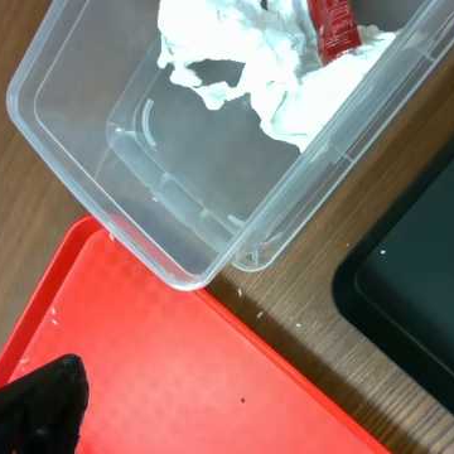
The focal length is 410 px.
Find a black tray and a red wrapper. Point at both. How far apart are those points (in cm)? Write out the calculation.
Black tray: pixel (447, 315), depth ~ 27.9 cm
Red wrapper: pixel (343, 33), depth ~ 25.3 cm
Gap in the image plane ~ 19.6 cm
Depth gap = 27.9 - 25.3 = 2.6 cm
Straight-line distance = sqrt(gap in the image plane**2 + depth gap**2) = sqrt(19.6**2 + 2.6**2) = 19.8 cm
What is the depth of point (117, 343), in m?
0.367
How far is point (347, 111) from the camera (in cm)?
19.8
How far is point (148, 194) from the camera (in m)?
0.332
